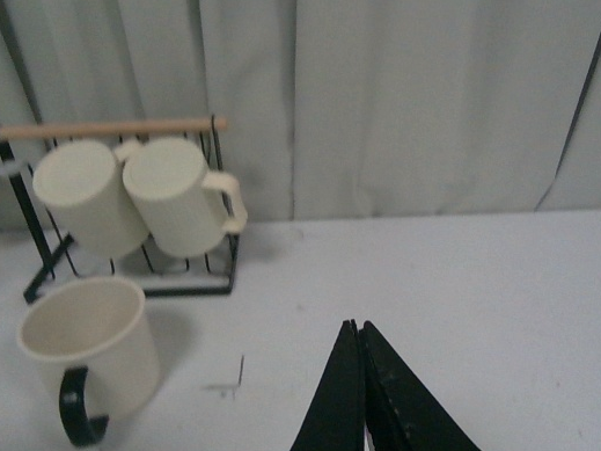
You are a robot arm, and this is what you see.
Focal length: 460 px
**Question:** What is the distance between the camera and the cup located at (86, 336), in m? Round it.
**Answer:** Around 0.40 meters

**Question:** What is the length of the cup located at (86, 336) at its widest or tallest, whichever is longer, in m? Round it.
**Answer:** Around 0.12 meters

